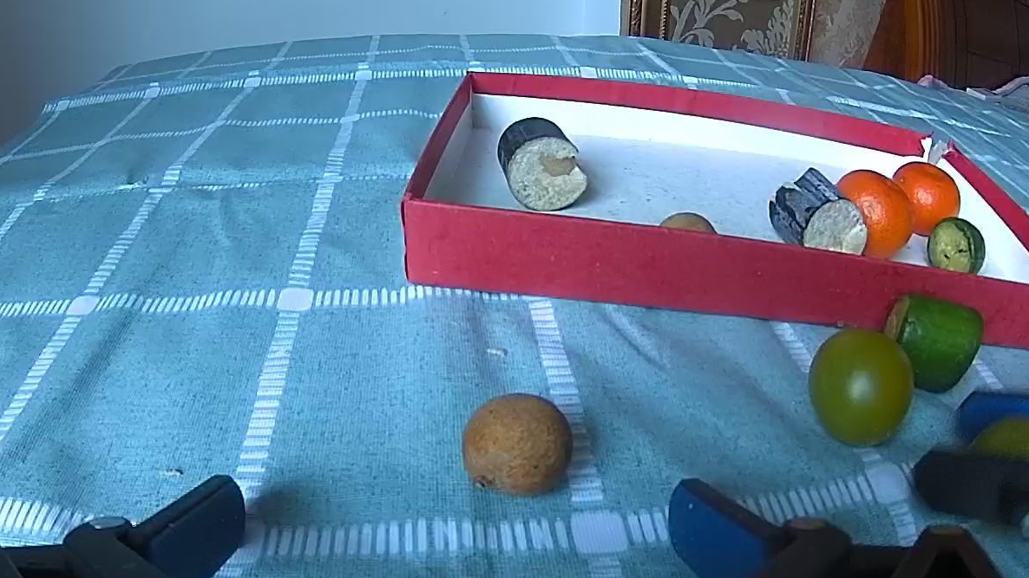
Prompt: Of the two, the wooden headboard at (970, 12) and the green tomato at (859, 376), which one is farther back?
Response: wooden headboard

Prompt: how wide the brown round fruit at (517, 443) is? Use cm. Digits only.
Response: 2.6

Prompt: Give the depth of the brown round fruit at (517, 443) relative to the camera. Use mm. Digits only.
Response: 151

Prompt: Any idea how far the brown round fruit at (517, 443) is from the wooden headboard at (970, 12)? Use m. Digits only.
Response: 1.553

